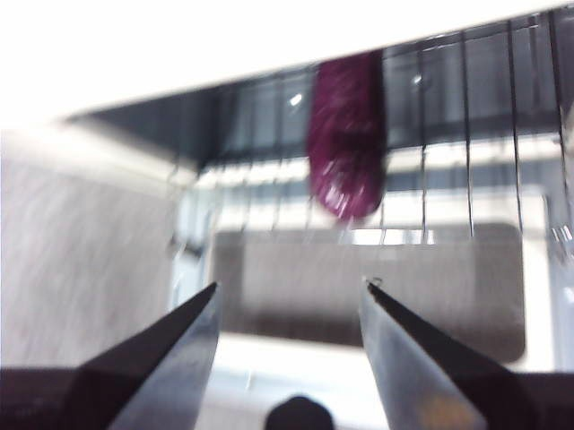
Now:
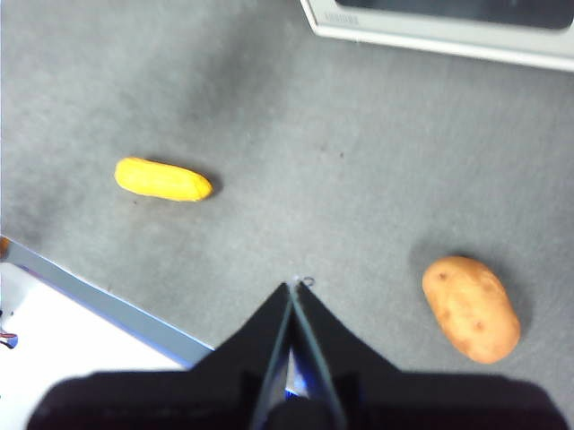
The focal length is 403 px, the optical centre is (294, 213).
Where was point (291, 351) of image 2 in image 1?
on the gripper
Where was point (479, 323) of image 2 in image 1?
out of view
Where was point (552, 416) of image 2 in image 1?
on the gripper
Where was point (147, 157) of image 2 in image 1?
hidden
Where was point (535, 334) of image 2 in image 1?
out of view
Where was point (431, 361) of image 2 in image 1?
out of view
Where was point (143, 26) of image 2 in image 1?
[12, 226]
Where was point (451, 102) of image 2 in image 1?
[396, 246]
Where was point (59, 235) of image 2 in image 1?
out of view
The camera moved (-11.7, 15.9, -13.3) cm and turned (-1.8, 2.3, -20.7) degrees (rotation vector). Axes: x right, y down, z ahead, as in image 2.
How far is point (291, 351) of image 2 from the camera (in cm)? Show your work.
In image 1: it moves with the camera, so can't triangulate
Depth ≈ 12.7 cm
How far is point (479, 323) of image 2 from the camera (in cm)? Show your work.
In image 1: out of view, so can't triangulate
Depth ≈ 32.5 cm
